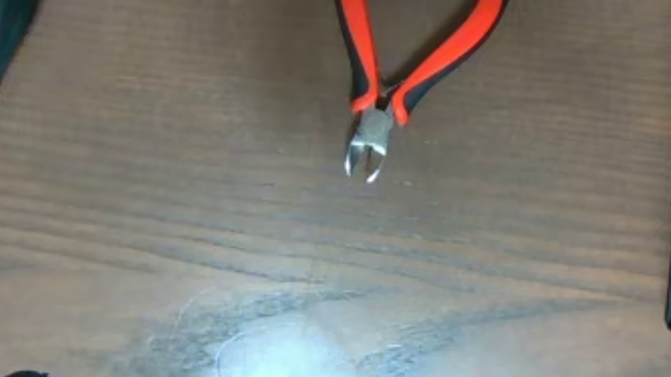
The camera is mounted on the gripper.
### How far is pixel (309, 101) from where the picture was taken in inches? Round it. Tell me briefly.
Maybe 11 inches.

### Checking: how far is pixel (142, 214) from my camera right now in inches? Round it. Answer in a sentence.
It's about 11 inches away.

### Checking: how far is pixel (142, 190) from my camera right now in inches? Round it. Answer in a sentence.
I'd say 11 inches.

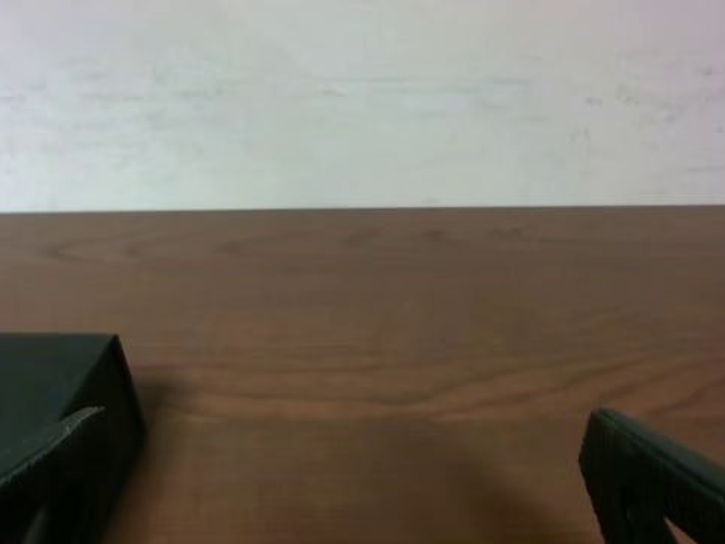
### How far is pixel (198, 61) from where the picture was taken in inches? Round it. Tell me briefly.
Maybe 20 inches.

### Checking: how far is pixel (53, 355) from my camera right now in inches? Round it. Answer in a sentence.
It's about 10 inches away.

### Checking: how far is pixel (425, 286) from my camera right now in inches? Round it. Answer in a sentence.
I'd say 18 inches.

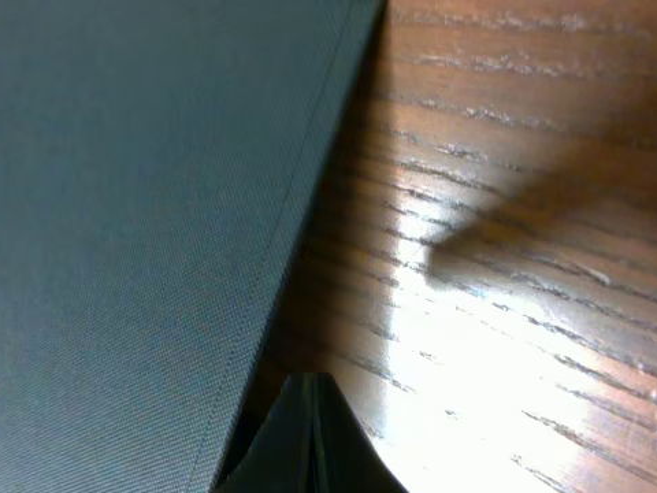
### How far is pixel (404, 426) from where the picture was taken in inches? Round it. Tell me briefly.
Maybe 5 inches.

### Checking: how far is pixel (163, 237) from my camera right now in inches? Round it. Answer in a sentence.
It's about 4 inches away.

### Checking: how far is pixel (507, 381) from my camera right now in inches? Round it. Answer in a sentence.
I'd say 4 inches.

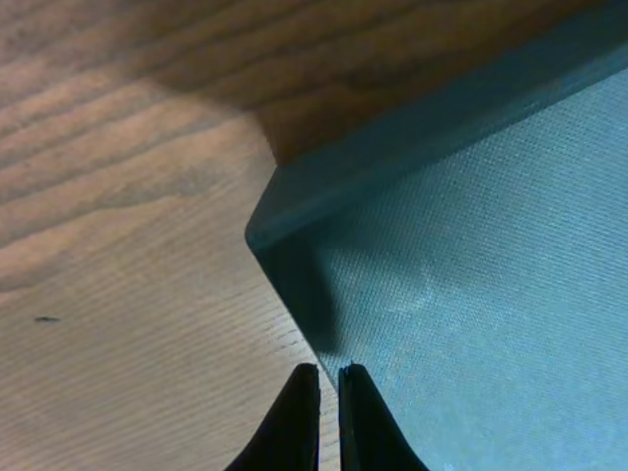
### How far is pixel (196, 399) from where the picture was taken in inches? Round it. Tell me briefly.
Maybe 8 inches.

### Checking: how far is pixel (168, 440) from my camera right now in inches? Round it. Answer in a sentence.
It's about 9 inches away.

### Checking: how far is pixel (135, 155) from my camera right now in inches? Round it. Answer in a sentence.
I'd say 7 inches.

